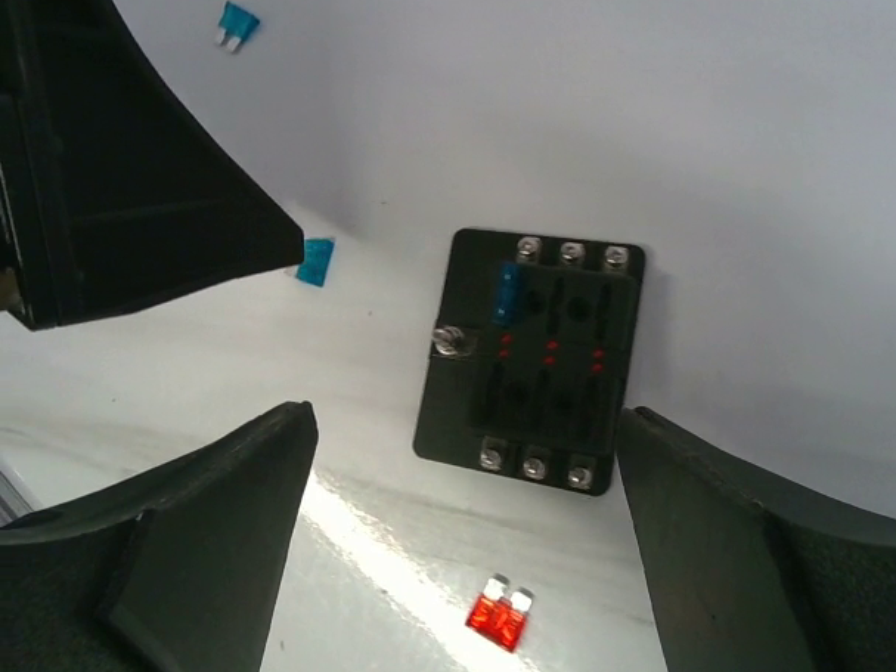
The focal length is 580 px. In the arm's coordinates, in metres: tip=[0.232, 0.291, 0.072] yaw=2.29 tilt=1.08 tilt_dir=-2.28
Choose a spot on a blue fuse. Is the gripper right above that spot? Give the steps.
Blue fuse: pixel (319, 248)
Where the gripper would land: (492, 425)
Gap right in the picture ≈ -0.076 m
Gap up in the picture ≈ 0.073 m
Picture right, in the arm's axes = (cos(yaw), sin(yaw)) = (cos(2.29), sin(2.29)) = (-0.659, 0.752)
Picture up, in the arm's axes = (-sin(yaw), cos(yaw)) = (-0.752, -0.659)
Move = gap right × picture right + gap up × picture up = -0.076 × (-0.659, 0.752) + 0.073 × (-0.752, -0.659) = (-0.005, -0.105) m
Target = tip + move = (0.232, 0.291) + (-0.005, -0.105) = (0.227, 0.186) m
Length of the move = √((-0.005)² + (-0.105)²) = 0.105 m
Lined up (within 0.02 m)? 0.105 ≥ 0.02, so no
